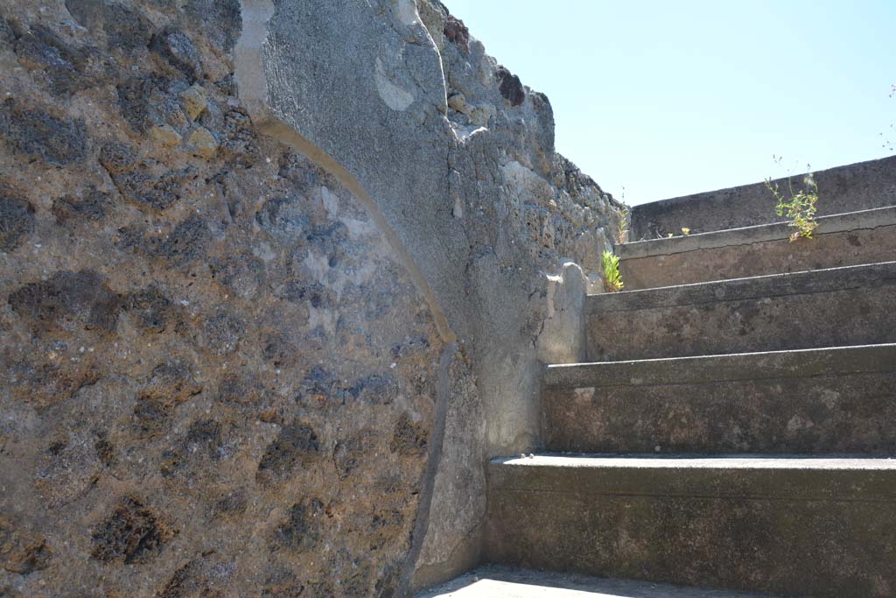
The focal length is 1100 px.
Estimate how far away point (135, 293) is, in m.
2.335
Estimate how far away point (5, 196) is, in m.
2.224
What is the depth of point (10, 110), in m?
2.230
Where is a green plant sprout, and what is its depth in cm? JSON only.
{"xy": [797, 206], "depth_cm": 400.3}
